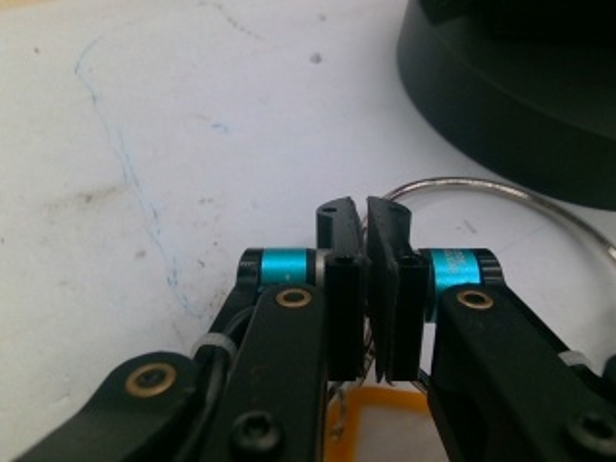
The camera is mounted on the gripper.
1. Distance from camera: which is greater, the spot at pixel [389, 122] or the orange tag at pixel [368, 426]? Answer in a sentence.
Checking the spot at pixel [389, 122] against the orange tag at pixel [368, 426], the farther from the camera turns out to be the spot at pixel [389, 122].
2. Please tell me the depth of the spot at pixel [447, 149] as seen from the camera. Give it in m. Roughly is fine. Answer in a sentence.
The spot at pixel [447, 149] appears at a camera distance of 0.16 metres.
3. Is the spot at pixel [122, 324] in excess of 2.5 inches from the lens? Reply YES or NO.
YES
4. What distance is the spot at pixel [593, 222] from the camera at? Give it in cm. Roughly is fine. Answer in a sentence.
The spot at pixel [593, 222] sits 14 centimetres from the camera.
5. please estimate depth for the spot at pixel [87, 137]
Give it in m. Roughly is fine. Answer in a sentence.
The camera sees the spot at pixel [87, 137] at a depth of 0.16 metres.
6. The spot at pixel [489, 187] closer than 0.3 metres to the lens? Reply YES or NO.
YES
